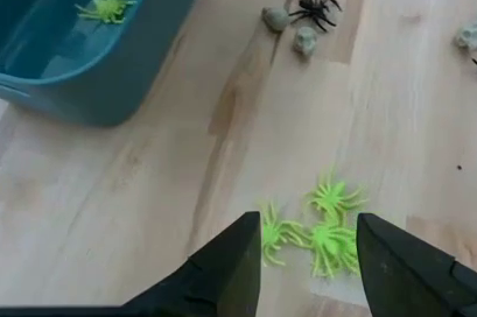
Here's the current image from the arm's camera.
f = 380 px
Should a rope on the green spider at pixel (111, 4) be pulled rightwards to centre it in the frame?
yes
Relative to the gripper in the camera image, which side does the green spider at pixel (111, 4) occupy, left or right?
left
